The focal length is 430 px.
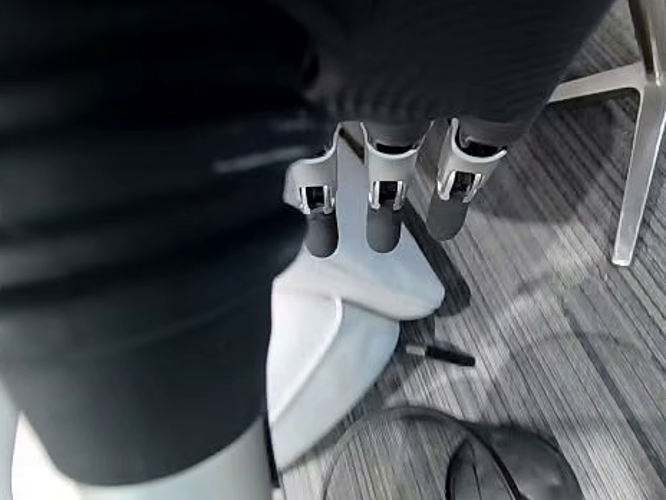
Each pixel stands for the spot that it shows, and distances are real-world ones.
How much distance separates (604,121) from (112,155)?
2.295ft

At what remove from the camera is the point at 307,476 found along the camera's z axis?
2.640 ft

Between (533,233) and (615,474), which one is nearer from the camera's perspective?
(615,474)

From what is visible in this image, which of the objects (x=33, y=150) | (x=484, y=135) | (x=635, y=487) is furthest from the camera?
(x=635, y=487)

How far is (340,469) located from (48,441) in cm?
78.4

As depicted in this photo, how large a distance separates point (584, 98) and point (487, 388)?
1.419 ft

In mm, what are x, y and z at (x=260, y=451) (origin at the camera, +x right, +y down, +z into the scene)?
(-12, 33, 71)

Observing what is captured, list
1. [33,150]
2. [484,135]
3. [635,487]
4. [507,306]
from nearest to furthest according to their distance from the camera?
[33,150] → [484,135] → [635,487] → [507,306]

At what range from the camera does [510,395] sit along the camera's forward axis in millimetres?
585

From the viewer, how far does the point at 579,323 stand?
550mm

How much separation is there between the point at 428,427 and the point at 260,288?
670mm

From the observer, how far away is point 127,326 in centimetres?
5.3

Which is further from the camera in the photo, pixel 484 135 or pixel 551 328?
pixel 551 328

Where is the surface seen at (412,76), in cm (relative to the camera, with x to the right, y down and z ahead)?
(1.1, -2.5, 6.3)

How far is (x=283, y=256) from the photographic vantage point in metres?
0.065

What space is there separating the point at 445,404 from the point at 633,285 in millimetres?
308

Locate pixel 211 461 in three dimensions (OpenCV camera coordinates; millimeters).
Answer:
(-18, 31, 63)

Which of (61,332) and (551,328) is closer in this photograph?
(61,332)

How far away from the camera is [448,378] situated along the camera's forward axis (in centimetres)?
65.5

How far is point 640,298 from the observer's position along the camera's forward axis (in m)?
0.511

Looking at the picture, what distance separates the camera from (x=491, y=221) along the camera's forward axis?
677mm

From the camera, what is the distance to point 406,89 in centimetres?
6.6

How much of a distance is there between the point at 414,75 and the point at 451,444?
66.2 centimetres
